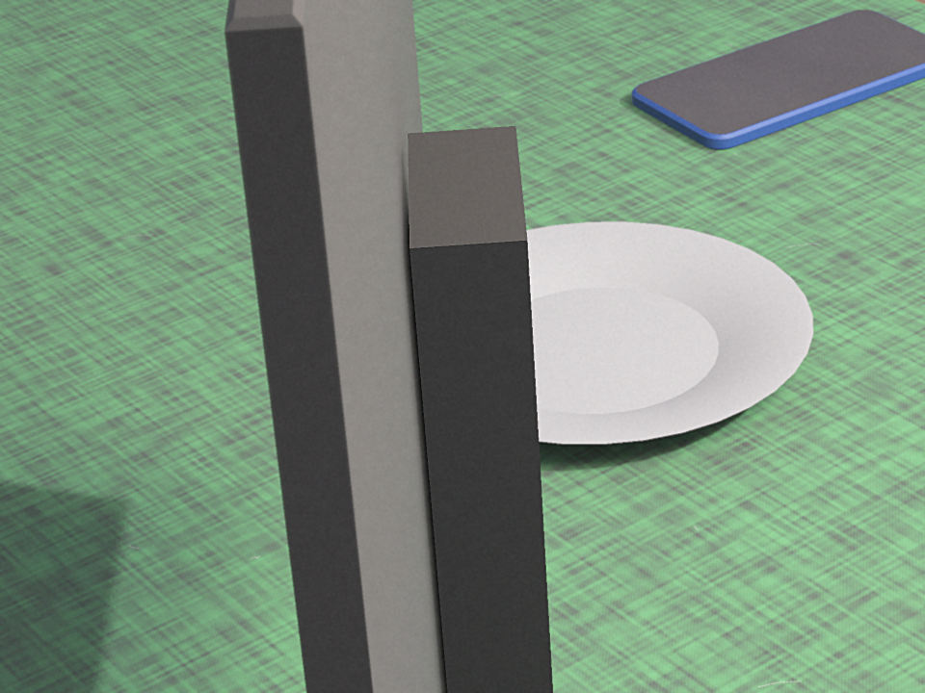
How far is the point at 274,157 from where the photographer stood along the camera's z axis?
256mm

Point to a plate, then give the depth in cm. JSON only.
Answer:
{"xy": [655, 330], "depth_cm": 101.5}

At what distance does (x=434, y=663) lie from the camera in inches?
21.20

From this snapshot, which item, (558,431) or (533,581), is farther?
(558,431)

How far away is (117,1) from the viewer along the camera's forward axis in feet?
4.47

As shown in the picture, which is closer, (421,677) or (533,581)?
(421,677)

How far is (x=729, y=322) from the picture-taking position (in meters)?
1.01

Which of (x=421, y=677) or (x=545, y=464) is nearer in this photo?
(x=421, y=677)

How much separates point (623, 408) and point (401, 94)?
1.301ft

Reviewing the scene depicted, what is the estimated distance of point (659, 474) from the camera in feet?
3.06

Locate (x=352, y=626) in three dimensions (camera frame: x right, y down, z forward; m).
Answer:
(-0.013, 0.033, 0.288)

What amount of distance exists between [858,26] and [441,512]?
75.6 cm

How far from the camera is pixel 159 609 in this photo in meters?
0.88

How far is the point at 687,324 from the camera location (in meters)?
1.02

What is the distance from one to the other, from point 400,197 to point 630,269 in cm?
53.3

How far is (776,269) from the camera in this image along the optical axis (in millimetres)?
1030

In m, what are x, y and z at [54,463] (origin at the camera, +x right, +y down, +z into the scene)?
(-0.161, 0.046, 0.965)

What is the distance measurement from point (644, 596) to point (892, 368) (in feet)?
0.59
